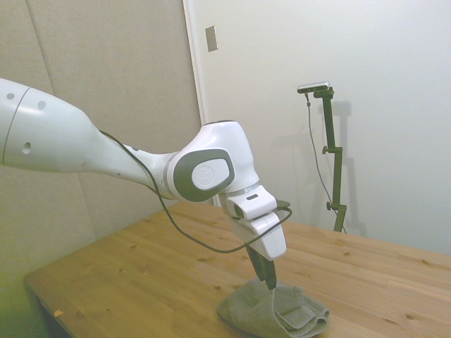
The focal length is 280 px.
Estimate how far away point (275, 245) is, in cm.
47.3
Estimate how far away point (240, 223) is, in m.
0.576
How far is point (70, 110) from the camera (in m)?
0.376
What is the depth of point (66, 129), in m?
0.363
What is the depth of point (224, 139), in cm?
49.7
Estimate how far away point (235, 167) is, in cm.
50.4
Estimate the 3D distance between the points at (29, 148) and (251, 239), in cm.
38.0
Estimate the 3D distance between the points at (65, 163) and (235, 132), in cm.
27.4
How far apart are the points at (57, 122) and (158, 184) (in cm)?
21.3
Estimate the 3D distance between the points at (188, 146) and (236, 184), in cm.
11.0
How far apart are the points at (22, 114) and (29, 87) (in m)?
0.050
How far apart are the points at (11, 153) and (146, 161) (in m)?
0.225
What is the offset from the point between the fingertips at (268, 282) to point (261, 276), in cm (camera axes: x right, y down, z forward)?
-1.5, -0.8, 1.0
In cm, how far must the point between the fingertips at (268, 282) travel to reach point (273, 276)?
3.5
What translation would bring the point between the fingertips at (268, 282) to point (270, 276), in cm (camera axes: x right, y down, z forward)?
0.0, -2.3, -2.9
